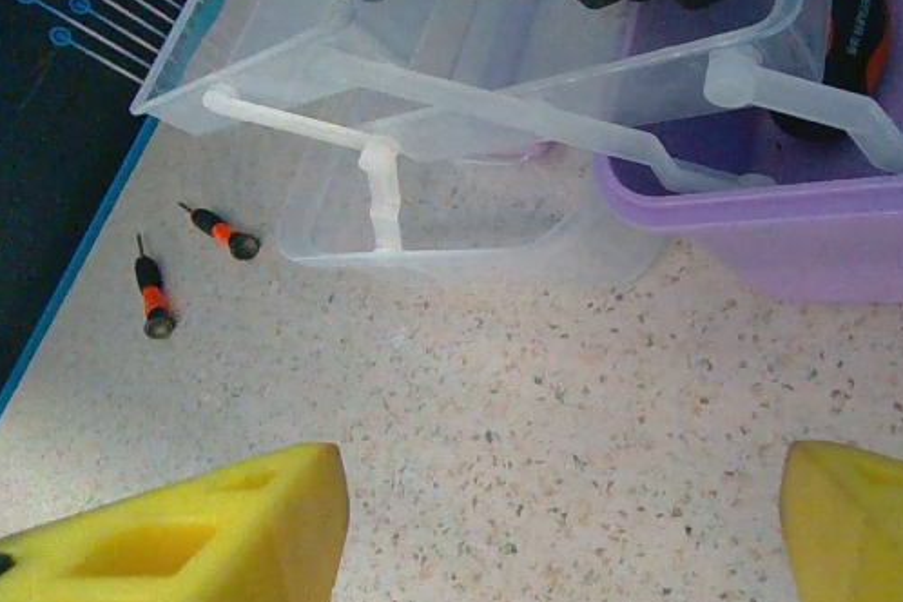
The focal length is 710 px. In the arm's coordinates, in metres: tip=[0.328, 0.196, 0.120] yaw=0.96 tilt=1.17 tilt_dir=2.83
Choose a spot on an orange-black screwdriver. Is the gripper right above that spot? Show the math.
Orange-black screwdriver: pixel (858, 46)
Going straight down, the gripper lands at: (835, 580)
Offset right in the picture ≈ 0.046 m
Offset up in the picture ≈ 0.126 m
Picture right, in the arm's axes = (cos(yaw), sin(yaw)) = (cos(0.96), sin(0.96)) = (0.574, 0.819)
Picture up, in the arm's axes = (-sin(yaw), cos(yaw)) = (-0.819, 0.574)
Move = offset right × picture right + offset up × picture up = 0.046 × (0.574, 0.819) + 0.126 × (-0.819, 0.574) = (-0.077, 0.110) m
New position = tip + move = (0.328, 0.196) + (-0.077, 0.110) = (0.251, 0.306) m
Length of the move = √((-0.077)² + 0.110²) = 0.134 m
Lined up (within 0.02 m)? 0.134 ≥ 0.02, so no
